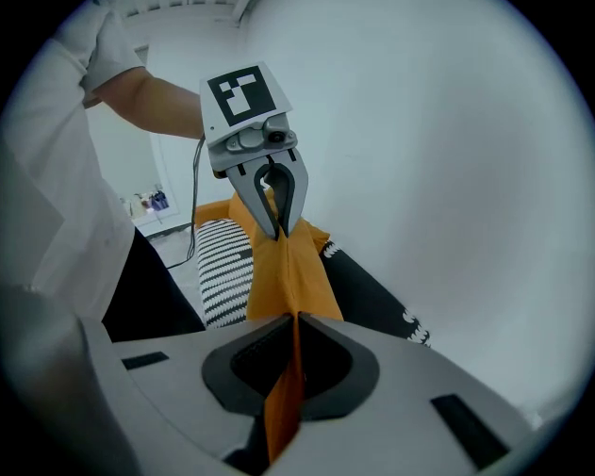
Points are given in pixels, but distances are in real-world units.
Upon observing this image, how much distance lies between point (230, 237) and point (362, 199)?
3.111 feet

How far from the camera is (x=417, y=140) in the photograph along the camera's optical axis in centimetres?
27.2

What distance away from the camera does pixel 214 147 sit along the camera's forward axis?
0.420ft

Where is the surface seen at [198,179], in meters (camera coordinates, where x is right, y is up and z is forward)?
(-1.205, 0.719, 1.474)

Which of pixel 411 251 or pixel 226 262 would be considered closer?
pixel 411 251

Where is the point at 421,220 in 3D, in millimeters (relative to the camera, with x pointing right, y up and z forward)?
(357, 54, 335)

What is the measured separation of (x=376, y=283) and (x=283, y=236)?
0.48m

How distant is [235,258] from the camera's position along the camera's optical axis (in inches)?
34.38

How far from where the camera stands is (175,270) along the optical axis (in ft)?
3.80

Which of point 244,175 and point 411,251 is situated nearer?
point 244,175

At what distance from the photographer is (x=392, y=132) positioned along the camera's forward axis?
12.54 inches

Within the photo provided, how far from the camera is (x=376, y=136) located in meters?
0.36

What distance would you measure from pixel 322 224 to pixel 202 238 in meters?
0.96

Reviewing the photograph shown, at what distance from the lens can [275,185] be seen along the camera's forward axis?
19.8cm

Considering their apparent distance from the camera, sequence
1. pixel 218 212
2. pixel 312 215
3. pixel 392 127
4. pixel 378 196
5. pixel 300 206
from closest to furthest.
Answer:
pixel 300 206
pixel 392 127
pixel 378 196
pixel 312 215
pixel 218 212

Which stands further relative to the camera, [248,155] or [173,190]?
[173,190]

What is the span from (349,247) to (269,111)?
23.13 inches

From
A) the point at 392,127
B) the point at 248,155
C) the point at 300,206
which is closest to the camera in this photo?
the point at 248,155

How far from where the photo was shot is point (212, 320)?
0.56 m

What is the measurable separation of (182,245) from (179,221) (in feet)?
1.35

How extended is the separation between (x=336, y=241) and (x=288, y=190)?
0.54 meters

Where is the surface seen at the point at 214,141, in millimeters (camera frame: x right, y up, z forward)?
(-79, 93, 111)

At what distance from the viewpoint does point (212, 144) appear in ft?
0.38
